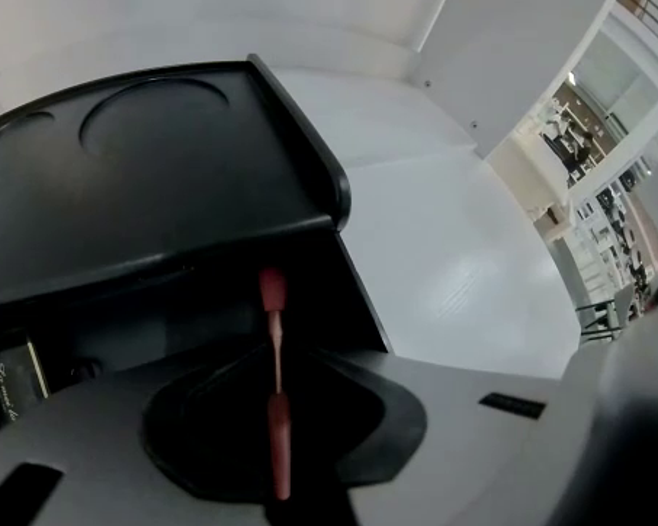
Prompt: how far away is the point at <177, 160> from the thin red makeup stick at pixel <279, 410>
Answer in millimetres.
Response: approx 132 mm

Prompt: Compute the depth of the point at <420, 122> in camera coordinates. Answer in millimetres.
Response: Roughly 290 mm from the viewpoint.

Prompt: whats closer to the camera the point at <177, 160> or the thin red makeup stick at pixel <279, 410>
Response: The point at <177, 160> is closer to the camera.

